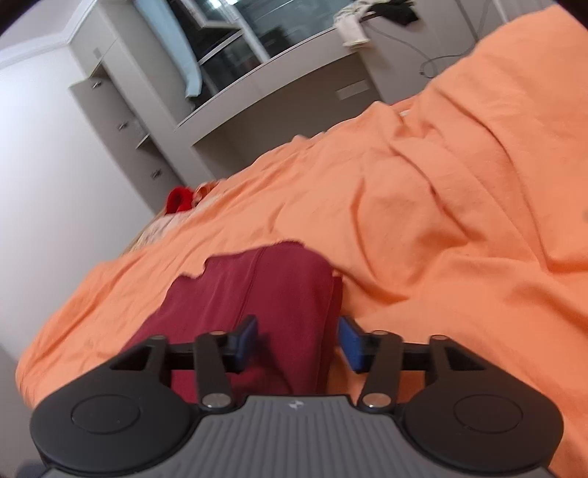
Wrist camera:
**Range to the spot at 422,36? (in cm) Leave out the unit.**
105.1

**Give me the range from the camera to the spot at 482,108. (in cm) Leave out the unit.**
22.0

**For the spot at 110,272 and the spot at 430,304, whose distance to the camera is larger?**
spot at 110,272

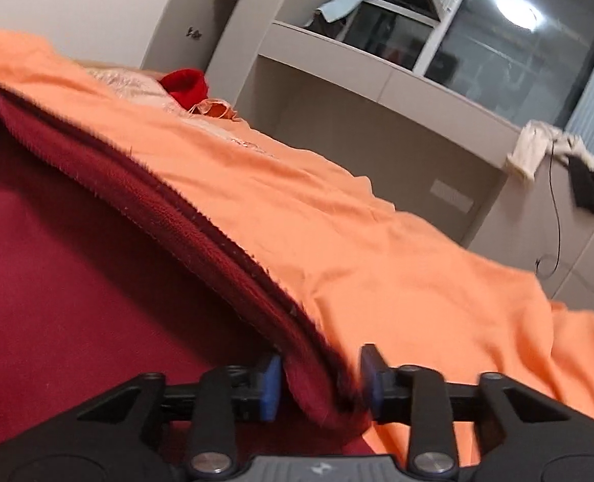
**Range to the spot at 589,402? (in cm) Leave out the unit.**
20.7

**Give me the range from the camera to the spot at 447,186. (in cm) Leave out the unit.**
203.1

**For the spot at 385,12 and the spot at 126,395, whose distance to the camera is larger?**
spot at 385,12

